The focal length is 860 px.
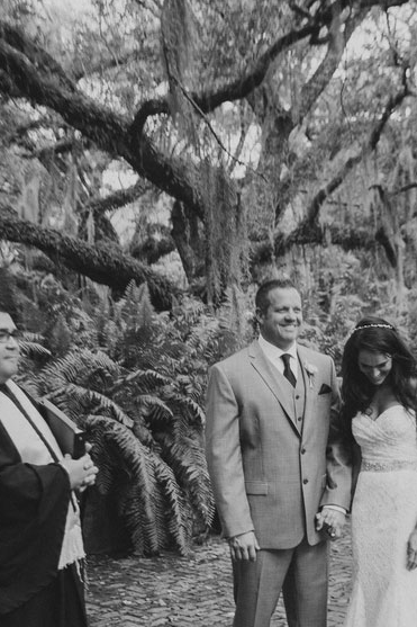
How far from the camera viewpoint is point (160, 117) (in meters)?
8.69

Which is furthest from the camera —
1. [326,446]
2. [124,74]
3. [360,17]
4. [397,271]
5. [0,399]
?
[397,271]

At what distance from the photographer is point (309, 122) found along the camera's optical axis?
42.4ft

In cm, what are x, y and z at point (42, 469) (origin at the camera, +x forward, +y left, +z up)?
(306, 59, -56)

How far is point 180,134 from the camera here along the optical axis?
7912 millimetres

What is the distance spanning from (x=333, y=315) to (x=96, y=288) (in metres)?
3.80

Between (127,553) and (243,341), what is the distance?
246 centimetres

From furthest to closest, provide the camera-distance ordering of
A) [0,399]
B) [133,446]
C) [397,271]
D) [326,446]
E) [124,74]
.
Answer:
[397,271]
[124,74]
[133,446]
[326,446]
[0,399]

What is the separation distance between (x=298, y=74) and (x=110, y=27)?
2.39m

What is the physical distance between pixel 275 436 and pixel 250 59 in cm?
616

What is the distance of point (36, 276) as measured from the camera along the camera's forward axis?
31.1 feet

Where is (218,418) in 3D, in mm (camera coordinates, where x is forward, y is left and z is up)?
(3630, -43, -447)

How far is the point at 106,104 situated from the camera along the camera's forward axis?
9545mm

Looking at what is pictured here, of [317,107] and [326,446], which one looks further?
[317,107]

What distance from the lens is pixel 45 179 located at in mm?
11681

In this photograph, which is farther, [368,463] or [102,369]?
[102,369]

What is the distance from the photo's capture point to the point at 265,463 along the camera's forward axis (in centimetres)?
366

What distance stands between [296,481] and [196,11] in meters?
6.46

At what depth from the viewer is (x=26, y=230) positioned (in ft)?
30.5

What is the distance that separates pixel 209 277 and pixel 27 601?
6555 mm

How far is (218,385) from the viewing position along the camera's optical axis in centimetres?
367

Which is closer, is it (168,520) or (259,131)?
(168,520)

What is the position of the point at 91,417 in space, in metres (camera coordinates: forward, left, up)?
(7.11, 0.97, -0.86)
